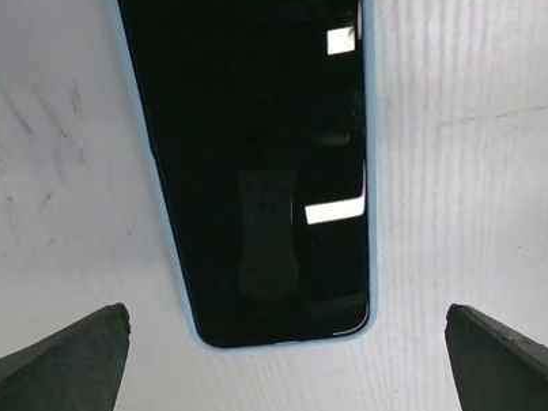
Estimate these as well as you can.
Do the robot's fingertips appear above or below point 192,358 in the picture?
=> above
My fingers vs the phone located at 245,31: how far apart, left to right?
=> 1.2 centimetres to the left
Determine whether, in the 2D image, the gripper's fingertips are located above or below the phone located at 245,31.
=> below
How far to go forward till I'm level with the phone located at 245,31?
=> 7.0 centimetres
